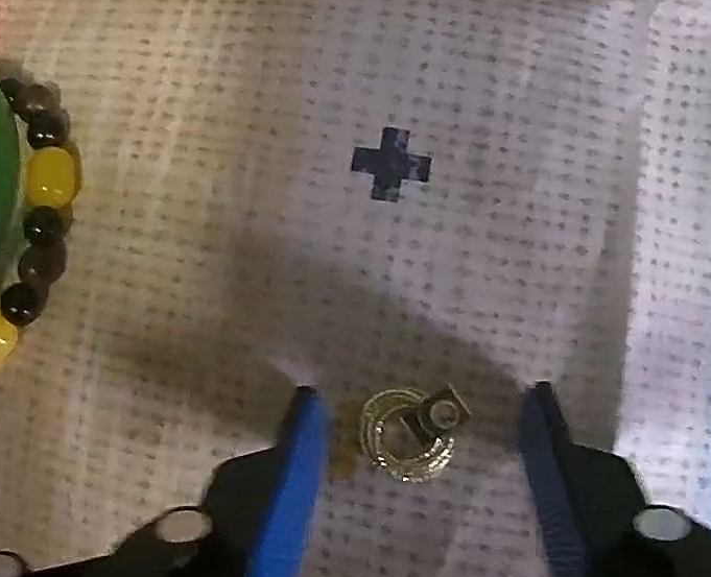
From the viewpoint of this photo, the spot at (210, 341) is 130 millimeters away.
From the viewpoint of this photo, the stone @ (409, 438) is 123 millimeters away.
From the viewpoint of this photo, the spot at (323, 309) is 129 millimeters away.
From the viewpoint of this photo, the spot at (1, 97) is 132 millimeters away.
